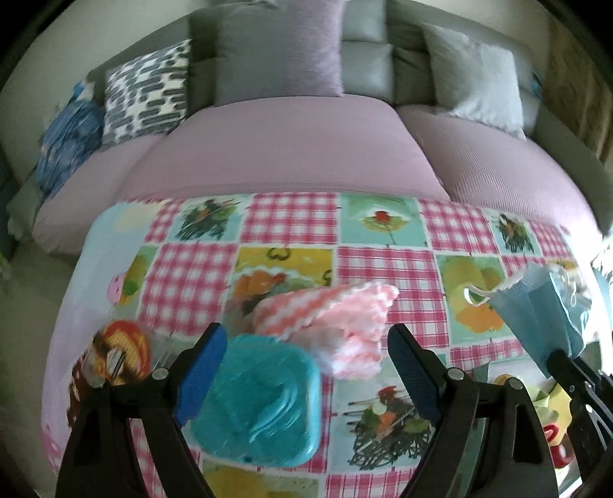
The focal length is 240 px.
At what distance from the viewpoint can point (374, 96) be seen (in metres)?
0.651

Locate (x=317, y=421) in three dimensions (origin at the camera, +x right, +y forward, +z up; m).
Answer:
(0.007, 0.114, -0.092)

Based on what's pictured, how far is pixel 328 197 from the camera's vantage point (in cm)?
32.7

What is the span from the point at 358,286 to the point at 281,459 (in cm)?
14.0

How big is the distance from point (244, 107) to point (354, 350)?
693 mm

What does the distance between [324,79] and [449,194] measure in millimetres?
485

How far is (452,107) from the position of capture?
1.653 ft

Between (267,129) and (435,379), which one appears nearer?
(435,379)

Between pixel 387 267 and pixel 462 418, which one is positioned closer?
pixel 462 418

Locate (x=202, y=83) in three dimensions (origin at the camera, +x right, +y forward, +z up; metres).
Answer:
(-0.385, 0.626, 0.676)

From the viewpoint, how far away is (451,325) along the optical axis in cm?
21.6

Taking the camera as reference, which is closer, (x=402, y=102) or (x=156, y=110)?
(x=156, y=110)

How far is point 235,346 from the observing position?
0.462ft

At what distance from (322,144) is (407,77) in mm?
564

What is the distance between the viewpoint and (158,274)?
27.2 centimetres

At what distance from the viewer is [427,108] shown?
1.918ft

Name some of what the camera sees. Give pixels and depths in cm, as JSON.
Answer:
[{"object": "teal squishy box", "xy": [260, 398], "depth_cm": 11.8}]

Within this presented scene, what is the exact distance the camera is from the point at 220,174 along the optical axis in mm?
394
